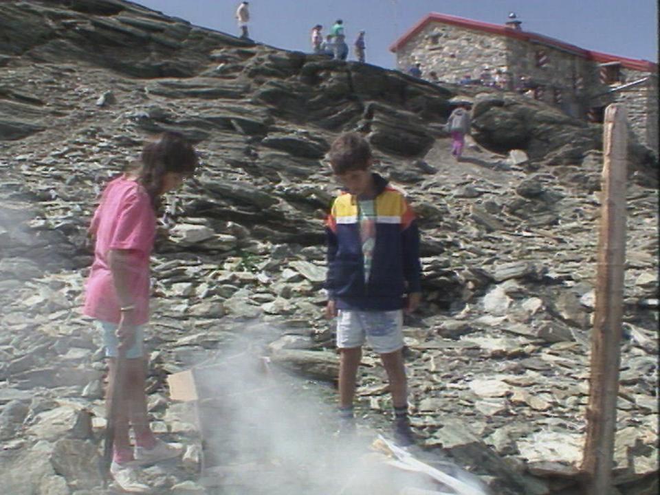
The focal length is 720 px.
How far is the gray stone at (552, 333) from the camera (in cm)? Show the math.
Opposite edges: (536, 334), (570, 331)
True size ≈ 29.2 cm
Apparent size = sqrt((570 - 536)^2 + (334 - 331)^2) = 34 px
Distance from the camera = focal length * true size / apparent size = 720 * 29.2 / 34 = 618.4 cm
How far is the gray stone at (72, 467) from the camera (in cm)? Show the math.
Opposite edges: (49, 460), (99, 460)
True size ≈ 21.4 cm
Apparent size = 99 - 49 = 50 px
Distance from the camera = focal length * true size / apparent size = 720 * 21.4 / 50 = 308.2 cm
